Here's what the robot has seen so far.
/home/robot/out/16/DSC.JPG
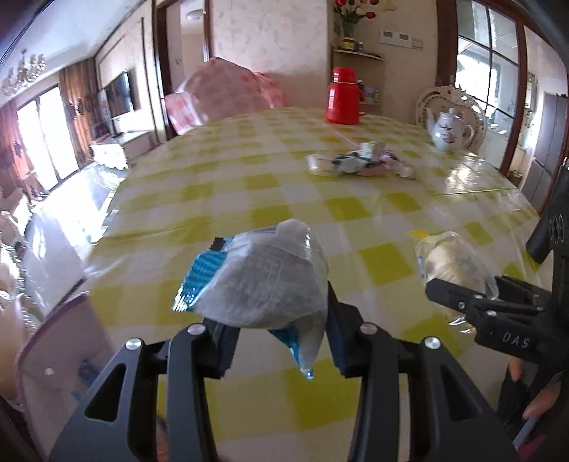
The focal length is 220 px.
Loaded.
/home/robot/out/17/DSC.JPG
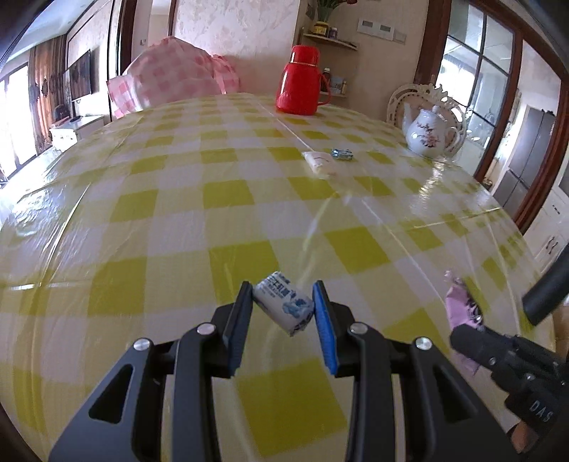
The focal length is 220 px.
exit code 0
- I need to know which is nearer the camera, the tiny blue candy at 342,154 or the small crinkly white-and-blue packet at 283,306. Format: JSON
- {"value": "small crinkly white-and-blue packet"}
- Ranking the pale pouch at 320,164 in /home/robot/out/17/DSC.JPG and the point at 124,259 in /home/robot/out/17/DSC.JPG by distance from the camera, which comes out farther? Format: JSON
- {"value": "pale pouch at 320,164 in /home/robot/out/17/DSC.JPG"}
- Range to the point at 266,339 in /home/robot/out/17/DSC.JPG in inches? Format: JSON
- {"value_in": 5.2}
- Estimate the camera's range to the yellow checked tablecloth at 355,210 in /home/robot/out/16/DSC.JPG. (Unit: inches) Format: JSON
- {"value_in": 12.2}
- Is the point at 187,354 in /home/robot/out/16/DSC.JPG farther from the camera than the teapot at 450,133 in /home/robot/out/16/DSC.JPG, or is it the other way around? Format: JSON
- {"value": "teapot at 450,133 in /home/robot/out/16/DSC.JPG"}
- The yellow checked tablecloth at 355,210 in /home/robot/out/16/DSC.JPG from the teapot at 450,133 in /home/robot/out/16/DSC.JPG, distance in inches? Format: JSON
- {"value_in": 24.0}
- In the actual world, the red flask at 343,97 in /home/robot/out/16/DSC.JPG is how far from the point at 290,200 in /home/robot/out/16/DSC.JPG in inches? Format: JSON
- {"value_in": 24.2}
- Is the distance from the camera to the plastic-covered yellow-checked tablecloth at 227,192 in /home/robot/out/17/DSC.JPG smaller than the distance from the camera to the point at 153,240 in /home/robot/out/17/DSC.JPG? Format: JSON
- {"value": false}
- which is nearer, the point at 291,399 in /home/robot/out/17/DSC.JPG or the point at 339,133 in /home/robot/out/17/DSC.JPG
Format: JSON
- {"value": "point at 291,399 in /home/robot/out/17/DSC.JPG"}
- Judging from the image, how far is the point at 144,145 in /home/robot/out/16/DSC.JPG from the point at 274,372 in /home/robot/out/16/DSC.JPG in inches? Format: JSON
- {"value_in": 126.7}
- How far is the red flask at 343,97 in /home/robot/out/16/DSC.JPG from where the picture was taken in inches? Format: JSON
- {"value_in": 26.8}
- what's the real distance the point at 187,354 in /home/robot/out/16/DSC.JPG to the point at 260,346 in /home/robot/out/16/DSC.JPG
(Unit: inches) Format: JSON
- {"value_in": 4.7}
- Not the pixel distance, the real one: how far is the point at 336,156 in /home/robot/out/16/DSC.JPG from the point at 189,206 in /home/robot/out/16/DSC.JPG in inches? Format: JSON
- {"value_in": 13.4}
